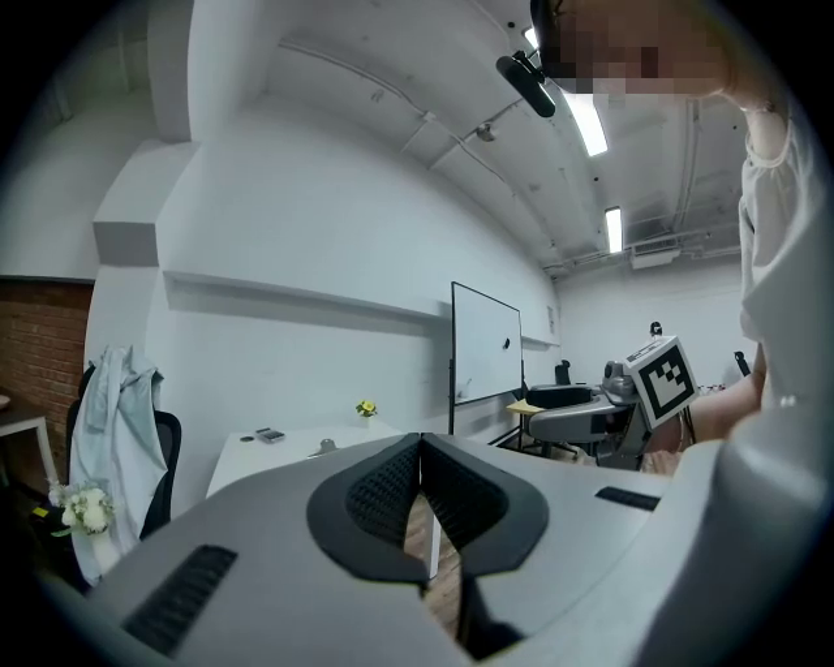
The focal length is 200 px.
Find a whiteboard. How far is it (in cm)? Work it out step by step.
Location: (488, 365)
Edge pixels: (486, 295), (488, 396)
Span in pixels = √((488 - 486)² + (396 - 295)²) = 101 px
True span ≈ 88.0 cm
Distance from the camera = focal length · true span / span in pixels = 200 · 88.0 / 101 = 174.3 cm
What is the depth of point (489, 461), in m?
0.073
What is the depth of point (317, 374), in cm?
105.2
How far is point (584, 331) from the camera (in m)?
3.669
